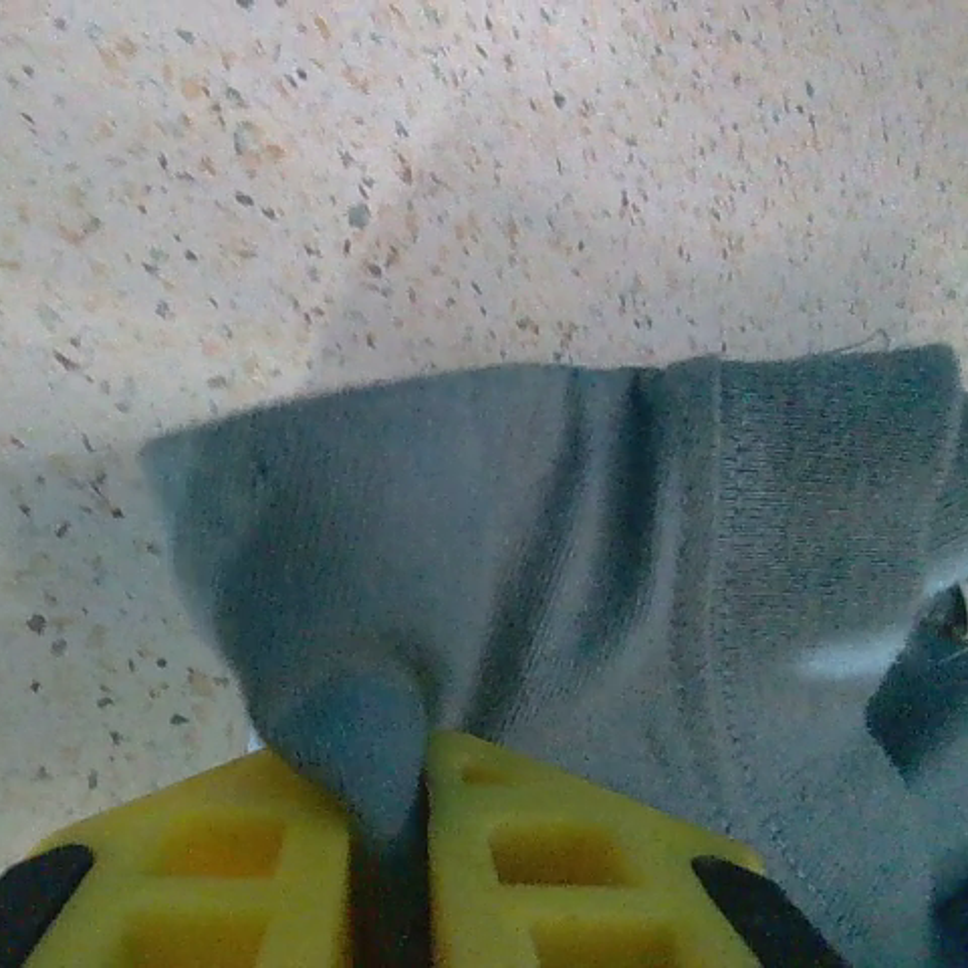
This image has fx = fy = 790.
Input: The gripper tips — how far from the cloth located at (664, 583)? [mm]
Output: Distance is 49 mm.
